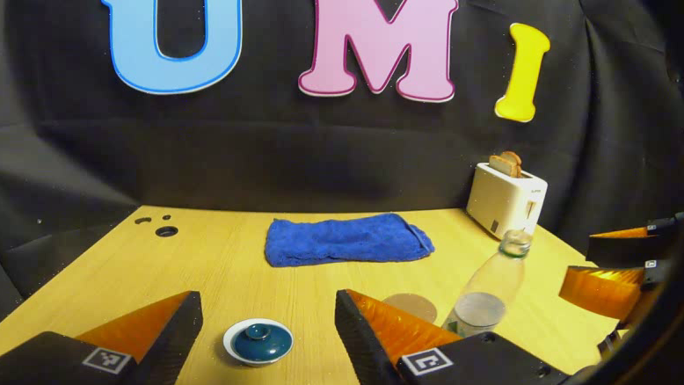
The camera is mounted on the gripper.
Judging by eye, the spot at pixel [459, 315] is 0.23 m from the camera.
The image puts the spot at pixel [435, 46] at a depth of 0.51 m.
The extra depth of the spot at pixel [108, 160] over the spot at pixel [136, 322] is 0.41 m.
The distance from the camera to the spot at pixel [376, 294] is 0.43 m.
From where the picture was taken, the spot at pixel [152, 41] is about 0.38 m away.
